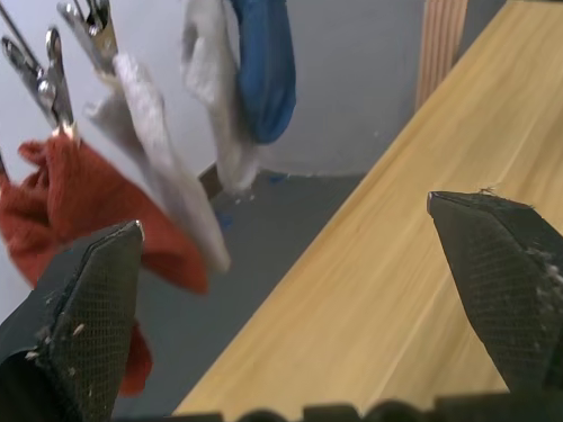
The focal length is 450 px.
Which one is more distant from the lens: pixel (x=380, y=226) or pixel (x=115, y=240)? pixel (x=380, y=226)
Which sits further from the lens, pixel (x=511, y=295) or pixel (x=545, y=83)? pixel (x=545, y=83)
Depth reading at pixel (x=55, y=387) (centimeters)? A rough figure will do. roughly 6 centimetres
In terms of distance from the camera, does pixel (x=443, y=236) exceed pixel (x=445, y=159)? no
